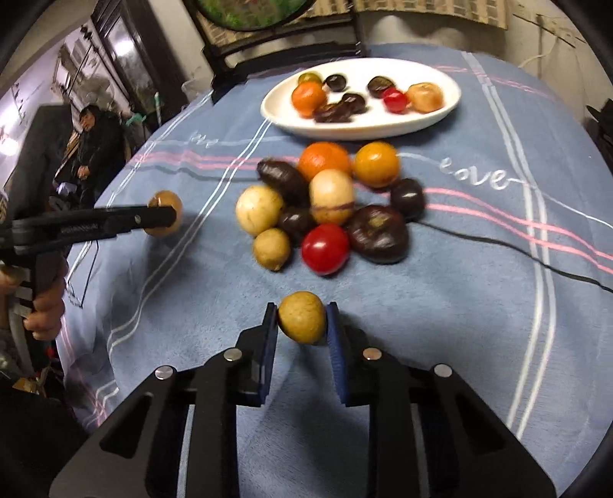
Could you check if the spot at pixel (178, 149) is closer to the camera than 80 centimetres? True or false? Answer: True
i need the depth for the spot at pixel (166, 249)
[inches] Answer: 8.7 inches
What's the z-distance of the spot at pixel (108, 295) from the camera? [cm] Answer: 21.2 centimetres
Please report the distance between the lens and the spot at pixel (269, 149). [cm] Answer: 25.7 centimetres
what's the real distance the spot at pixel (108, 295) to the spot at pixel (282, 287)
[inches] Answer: 9.2 inches
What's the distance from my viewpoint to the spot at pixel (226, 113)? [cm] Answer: 36.1 centimetres
